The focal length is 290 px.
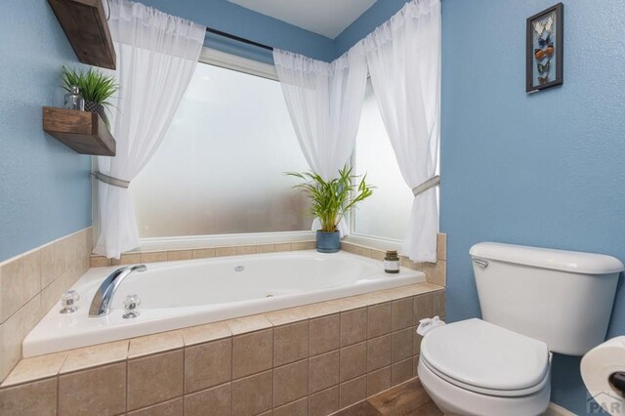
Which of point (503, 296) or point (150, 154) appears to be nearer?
point (503, 296)

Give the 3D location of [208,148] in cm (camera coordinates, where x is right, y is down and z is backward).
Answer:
(-86, -49, -235)

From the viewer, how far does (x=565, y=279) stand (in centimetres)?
113

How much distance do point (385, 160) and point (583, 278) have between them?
1529 millimetres

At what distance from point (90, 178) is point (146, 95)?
67 centimetres

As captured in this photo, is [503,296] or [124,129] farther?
[124,129]

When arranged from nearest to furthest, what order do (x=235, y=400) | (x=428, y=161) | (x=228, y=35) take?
(x=235, y=400) → (x=428, y=161) → (x=228, y=35)

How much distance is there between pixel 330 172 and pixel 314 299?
142 cm

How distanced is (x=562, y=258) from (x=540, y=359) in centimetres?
40

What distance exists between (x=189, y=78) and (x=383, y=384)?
2348 mm

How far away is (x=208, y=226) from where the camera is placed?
7.72ft

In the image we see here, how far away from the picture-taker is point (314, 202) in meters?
2.76

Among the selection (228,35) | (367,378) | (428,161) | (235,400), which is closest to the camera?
(235,400)

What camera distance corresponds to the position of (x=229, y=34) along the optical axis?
227cm

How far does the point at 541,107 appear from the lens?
135 cm

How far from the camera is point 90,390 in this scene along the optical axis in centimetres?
91

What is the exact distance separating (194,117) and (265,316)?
5.68 ft

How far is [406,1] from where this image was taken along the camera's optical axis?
201 centimetres

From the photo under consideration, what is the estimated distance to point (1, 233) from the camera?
876mm

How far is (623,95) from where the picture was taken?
3.66 feet

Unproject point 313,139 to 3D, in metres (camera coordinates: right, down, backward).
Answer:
(0.01, -0.63, -2.64)

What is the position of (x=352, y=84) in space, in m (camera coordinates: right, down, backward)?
(0.34, -1.06, -2.45)

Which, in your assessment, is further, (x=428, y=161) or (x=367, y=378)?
(x=428, y=161)
